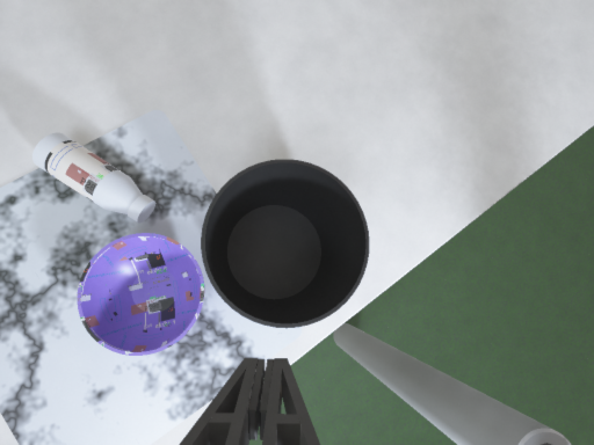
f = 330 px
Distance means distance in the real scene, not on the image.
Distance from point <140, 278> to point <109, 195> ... 4 inches
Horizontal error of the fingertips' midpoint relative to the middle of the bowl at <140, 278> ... 4 inches
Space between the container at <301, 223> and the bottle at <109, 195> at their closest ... 3 inches
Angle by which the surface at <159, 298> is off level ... 0°
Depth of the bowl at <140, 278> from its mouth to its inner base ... 2 inches
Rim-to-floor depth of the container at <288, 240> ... 5 inches
